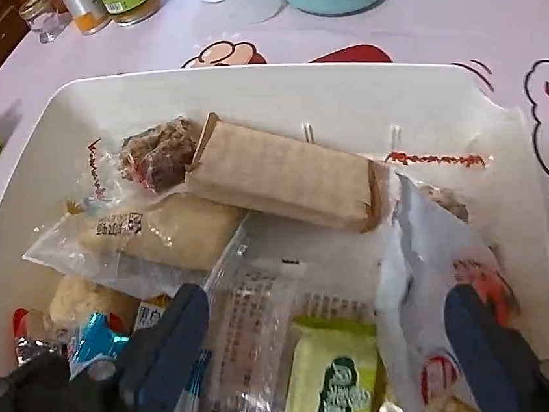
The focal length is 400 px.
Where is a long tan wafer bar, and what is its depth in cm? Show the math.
Position in the image: (286, 185)
Endpoints: (196, 154), (375, 202)
Span in the image = √((375 - 196)² + (202 - 154)²) = 185 px
Actual span ≈ 11.6 cm
Depth = focal length · actual span / span in the image = 400 · 11.6 / 185 = 25.1 cm
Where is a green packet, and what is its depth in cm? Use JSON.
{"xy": [335, 390], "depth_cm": 15.9}
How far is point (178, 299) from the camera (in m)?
0.104
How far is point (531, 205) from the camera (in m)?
0.169
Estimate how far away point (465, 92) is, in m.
0.222
